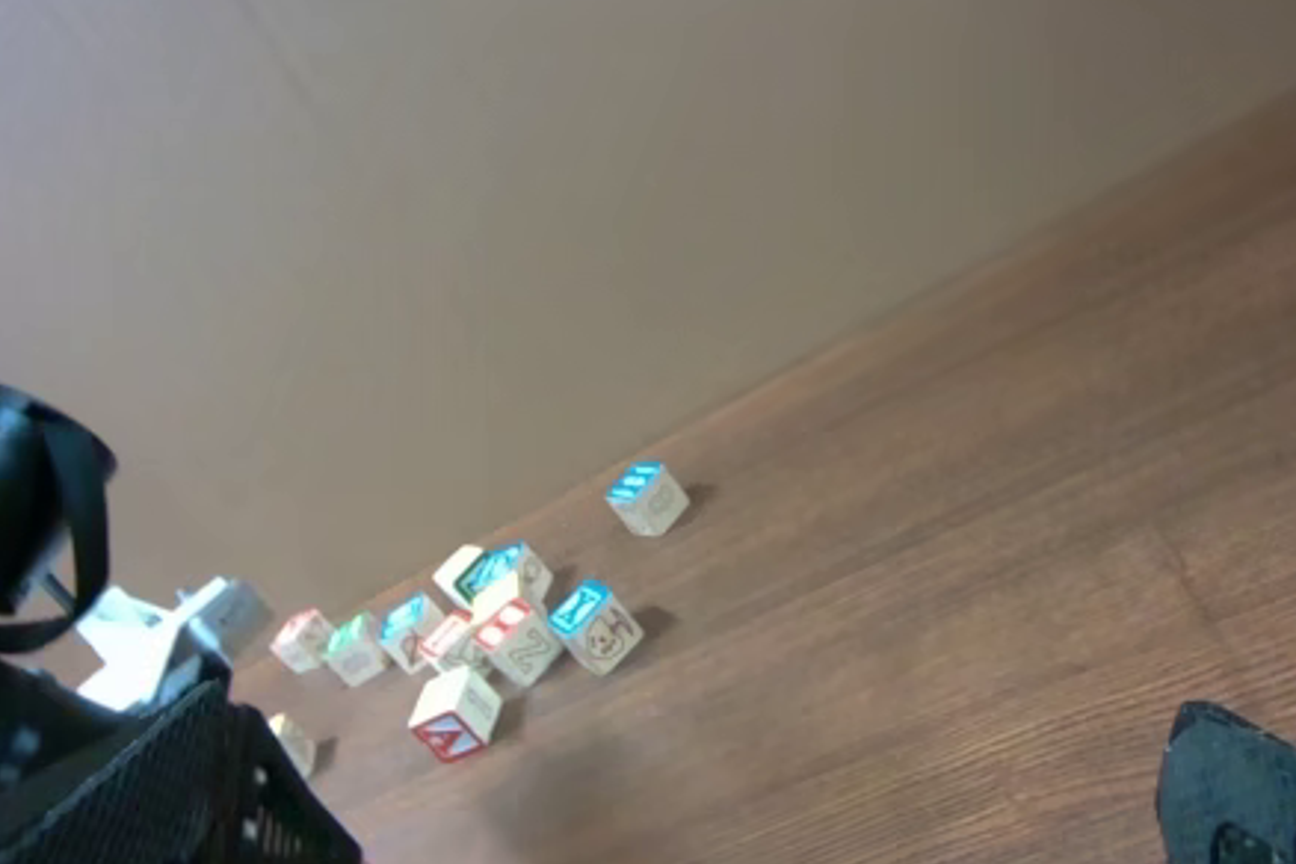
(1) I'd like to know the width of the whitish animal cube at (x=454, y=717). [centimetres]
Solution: 4.0 cm
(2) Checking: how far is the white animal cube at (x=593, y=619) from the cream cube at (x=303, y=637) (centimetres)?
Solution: 31.0 cm
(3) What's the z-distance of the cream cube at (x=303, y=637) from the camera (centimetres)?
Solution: 66.5 cm
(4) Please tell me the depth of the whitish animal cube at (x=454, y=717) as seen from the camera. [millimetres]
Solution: 465 mm
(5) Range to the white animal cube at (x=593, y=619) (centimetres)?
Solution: 46.0 cm
